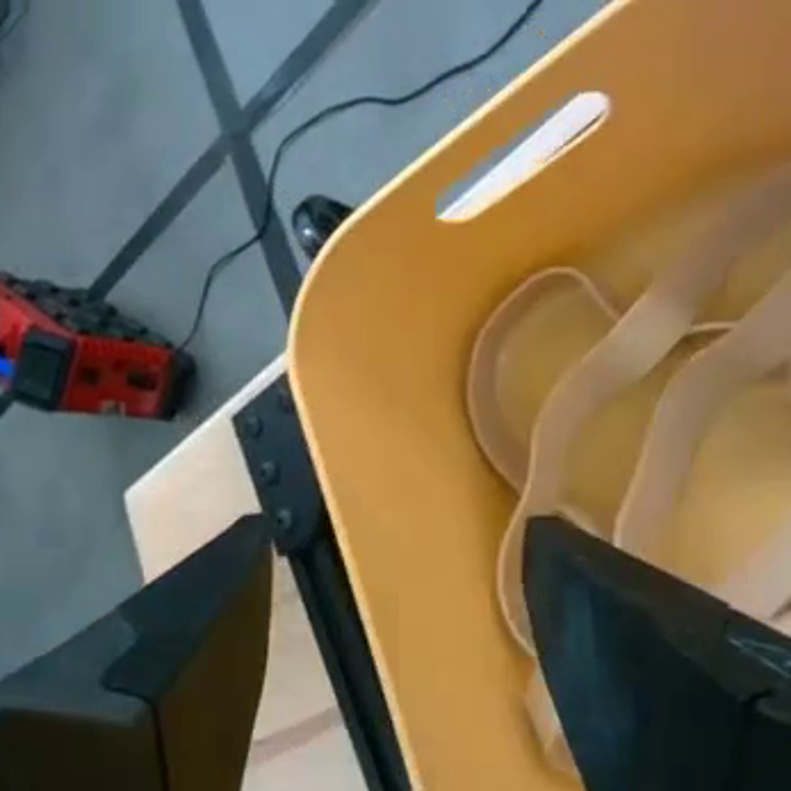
tool tip to the smooth plastic yellow basket at x=393, y=434	9 centimeters
